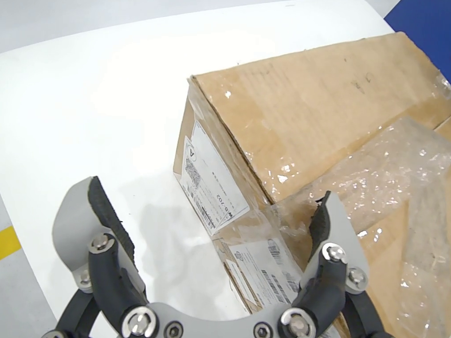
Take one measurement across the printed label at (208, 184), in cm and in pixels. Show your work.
Real size ≈ 8.1 cm
Edge pixels: (184, 142), (230, 221)
Apparent size = √((230 - 184)² + (221 - 142)²) = 91 px
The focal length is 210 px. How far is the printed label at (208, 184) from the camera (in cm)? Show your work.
Depth = focal length × real size / apparent size = 210 × 8.1 / 91 = 18.7 cm
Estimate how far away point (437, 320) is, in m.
0.122
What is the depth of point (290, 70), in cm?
15.8
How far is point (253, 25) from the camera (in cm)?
42.3
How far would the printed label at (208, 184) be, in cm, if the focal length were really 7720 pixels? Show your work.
Depth = focal length × real size / apparent size = 7720 × 8.1 / 91 = 687.2 cm
